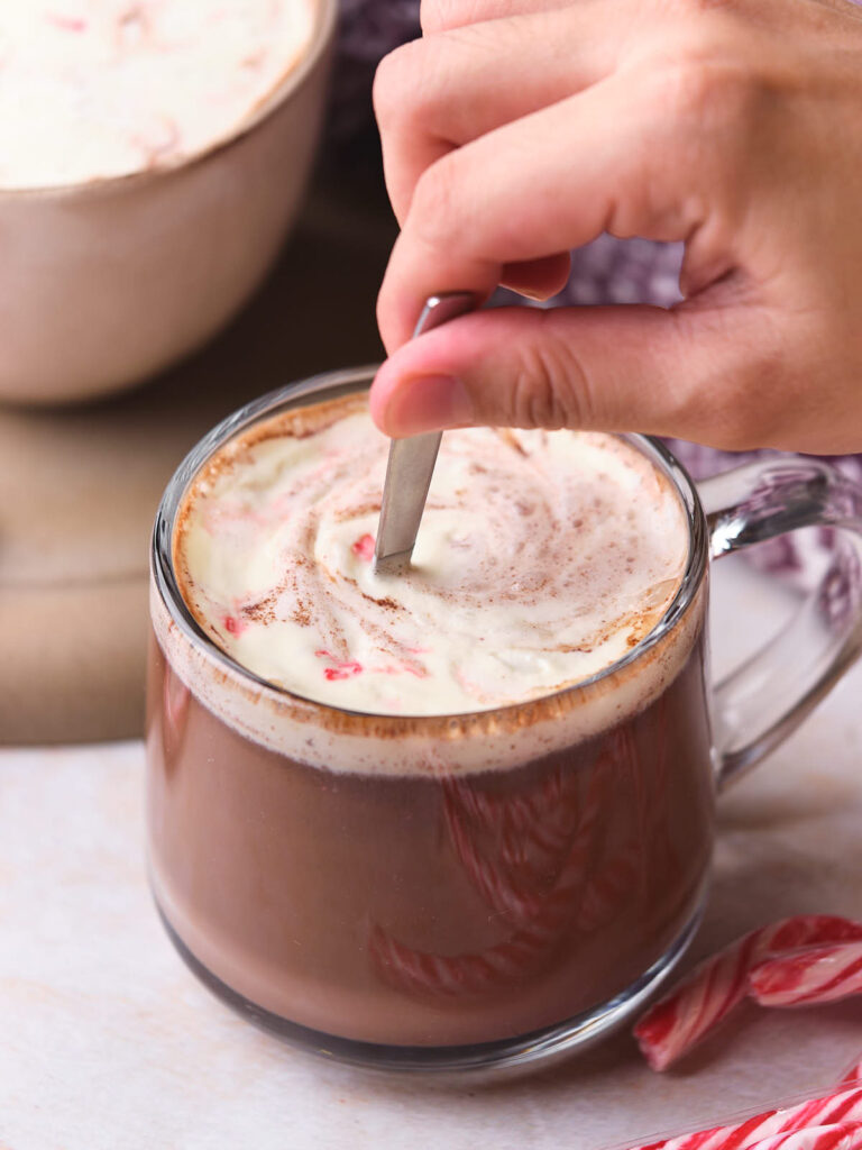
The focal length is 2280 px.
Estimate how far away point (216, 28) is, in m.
0.459
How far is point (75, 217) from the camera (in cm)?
42.1
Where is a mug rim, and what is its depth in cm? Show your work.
Position in the image: (361, 383)
Endpoints: (154, 526), (697, 590)
Size in pixels = √((697 - 154)² + (590 - 526)²) = 547 px
Physical size ≈ 8.7 cm
Depth = focal length × physical size / size in pixels = 2280 × 8.7 / 547 = 36.3 cm
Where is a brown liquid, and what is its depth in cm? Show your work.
Position in the image: (428, 872)
Endpoints: (152, 876), (708, 863)
Size in pixels = √((708 - 152)² + (876 - 863)²) = 556 px
Physical size ≈ 8.5 cm
Depth = focal length × physical size / size in pixels = 2280 × 8.5 / 556 = 34.9 cm
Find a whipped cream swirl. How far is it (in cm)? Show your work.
Position in the image: (468, 586)
Endpoints: (175, 559), (685, 563)
Size in pixels = √((685 - 175)² + (563 - 559)²) = 510 px
Physical size ≈ 8.1 cm
Depth = focal length × physical size / size in pixels = 2280 × 8.1 / 510 = 36.2 cm
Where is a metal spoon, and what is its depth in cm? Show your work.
Position in the image: (412, 462)
Endpoints: (386, 574), (448, 293)
Size in pixels = √((448 - 386)² + (574 - 293)²) = 288 px
Physical size ≈ 4.4 cm
Depth = focal length × physical size / size in pixels = 2280 × 4.4 / 288 = 34.8 cm
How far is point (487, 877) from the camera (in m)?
0.338
